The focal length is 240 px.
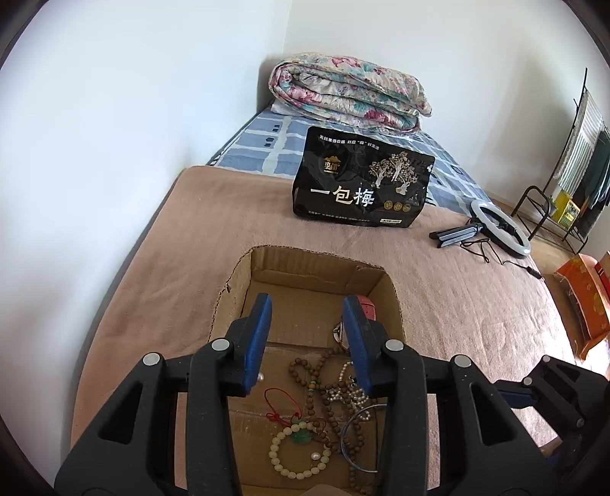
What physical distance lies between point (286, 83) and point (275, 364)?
979 mm

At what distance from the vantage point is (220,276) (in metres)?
0.288

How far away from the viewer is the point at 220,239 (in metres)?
0.334

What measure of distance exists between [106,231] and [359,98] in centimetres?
101.5

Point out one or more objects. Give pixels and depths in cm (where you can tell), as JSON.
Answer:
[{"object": "green charm", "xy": [302, 437], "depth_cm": 16.1}, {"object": "orange box", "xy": [583, 298]}, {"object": "tripod", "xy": [500, 229]}, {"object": "thin bangle", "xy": [355, 439]}, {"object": "black snack bag", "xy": [362, 179], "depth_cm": 36.8}, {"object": "folded floral quilt", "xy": [347, 92], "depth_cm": 85.6}]

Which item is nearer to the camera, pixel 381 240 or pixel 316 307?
pixel 316 307

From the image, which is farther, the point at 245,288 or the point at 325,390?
the point at 245,288

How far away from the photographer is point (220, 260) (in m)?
0.307

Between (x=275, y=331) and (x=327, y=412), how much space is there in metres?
0.106

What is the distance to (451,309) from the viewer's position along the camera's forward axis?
30.9cm

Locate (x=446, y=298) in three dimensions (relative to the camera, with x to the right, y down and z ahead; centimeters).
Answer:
(22.7, 9.4, 32.4)

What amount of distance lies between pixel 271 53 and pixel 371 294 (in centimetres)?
114.1

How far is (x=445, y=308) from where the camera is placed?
0.310m

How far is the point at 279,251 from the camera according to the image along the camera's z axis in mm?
261

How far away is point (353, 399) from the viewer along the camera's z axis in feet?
0.650

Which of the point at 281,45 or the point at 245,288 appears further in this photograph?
the point at 281,45

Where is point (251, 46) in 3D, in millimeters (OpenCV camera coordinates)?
(-188, -661, 582)

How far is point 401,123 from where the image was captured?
0.935m
